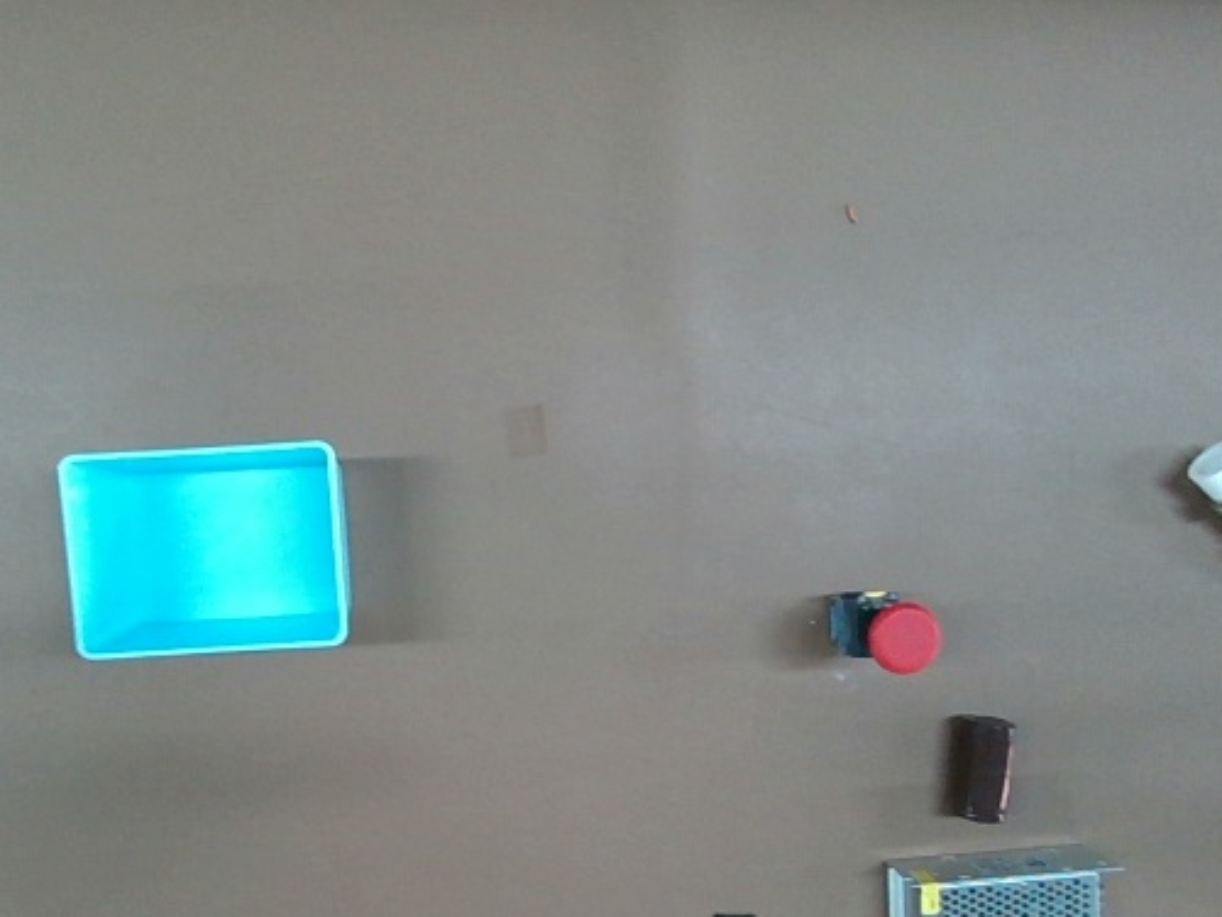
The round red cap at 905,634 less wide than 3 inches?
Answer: Yes
